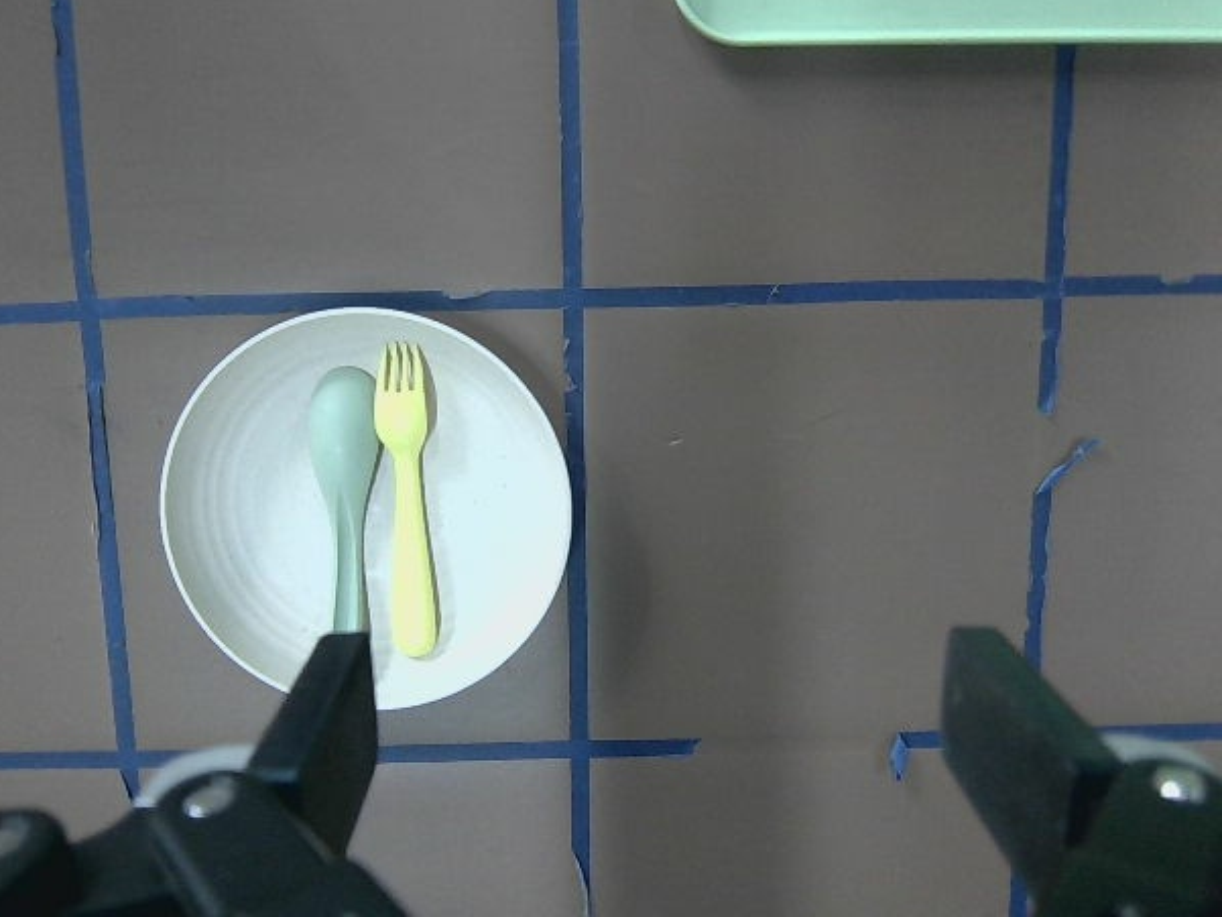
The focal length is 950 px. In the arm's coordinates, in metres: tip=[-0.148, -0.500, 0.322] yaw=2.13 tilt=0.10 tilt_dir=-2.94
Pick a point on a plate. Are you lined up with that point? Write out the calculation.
Plate: pixel (245, 533)
Where the gripper would land: (604, 428)
Offset right in the picture ≈ -0.182 m
Offset up in the picture ≈ -0.051 m
Picture right, in the arm's axes = (cos(yaw), sin(yaw)) = (cos(2.13), sin(2.13)) = (-0.531, 0.848)
Picture up, in the arm's axes = (-sin(yaw), cos(yaw)) = (-0.848, -0.531)
Move = offset right * picture right + offset up * picture up = -0.182 * (-0.531, 0.848) + (-0.051) * (-0.848, -0.531) = (0.140, -0.127) m
New position = tip + move = (-0.148, -0.500) + (0.140, -0.127) = (-0.008, -0.627) m
Distance to move = sqrt(0.140^2 + (-0.127)^2) = 0.189 m
Lined up (within 0.02 m)? 0.189 >= 0.02, so no
